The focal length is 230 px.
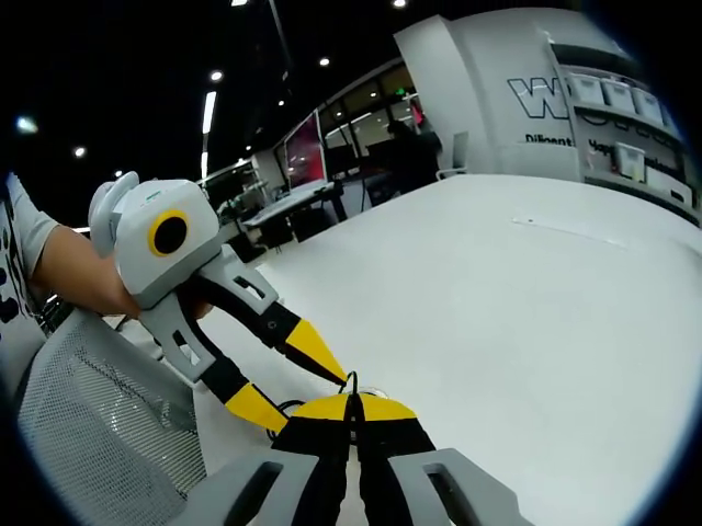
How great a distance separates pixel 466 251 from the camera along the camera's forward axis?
30.7 centimetres

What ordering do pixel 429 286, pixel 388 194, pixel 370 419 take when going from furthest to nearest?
pixel 388 194
pixel 429 286
pixel 370 419

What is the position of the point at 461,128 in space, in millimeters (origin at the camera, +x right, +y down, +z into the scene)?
(936, -1301, 1553)

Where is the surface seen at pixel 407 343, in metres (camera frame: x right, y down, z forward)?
(0.049, 0.059, 0.202)

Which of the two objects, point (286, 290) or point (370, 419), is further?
point (286, 290)

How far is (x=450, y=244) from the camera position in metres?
0.339

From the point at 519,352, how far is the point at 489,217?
328 mm

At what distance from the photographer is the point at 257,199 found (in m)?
3.206

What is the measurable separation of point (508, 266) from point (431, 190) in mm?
539

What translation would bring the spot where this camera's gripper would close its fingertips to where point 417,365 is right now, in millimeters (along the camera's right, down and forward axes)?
(49, 10, 53)

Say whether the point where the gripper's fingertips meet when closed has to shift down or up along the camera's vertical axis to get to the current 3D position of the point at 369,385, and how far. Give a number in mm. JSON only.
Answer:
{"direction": "down", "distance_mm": 25}

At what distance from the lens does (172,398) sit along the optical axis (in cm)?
19.5

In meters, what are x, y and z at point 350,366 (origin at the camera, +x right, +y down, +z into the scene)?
(-0.003, 0.080, 0.199)

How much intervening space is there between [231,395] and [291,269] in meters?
0.352

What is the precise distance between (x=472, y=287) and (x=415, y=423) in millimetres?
203

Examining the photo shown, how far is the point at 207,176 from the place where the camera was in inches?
148.55

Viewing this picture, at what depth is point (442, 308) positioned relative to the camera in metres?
0.226

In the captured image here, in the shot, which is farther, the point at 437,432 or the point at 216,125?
the point at 216,125

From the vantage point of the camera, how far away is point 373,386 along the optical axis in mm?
173

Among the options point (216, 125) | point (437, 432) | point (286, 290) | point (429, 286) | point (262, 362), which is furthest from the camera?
point (216, 125)

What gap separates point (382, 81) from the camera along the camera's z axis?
7.569 feet

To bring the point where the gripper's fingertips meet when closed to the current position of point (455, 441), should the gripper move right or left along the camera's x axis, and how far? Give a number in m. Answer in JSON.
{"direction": "right", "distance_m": 0.062}

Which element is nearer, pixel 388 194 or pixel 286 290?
pixel 286 290

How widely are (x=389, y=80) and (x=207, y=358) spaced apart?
3457 millimetres

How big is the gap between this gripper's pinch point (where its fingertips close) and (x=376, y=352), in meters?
0.082

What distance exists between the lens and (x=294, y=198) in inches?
24.94
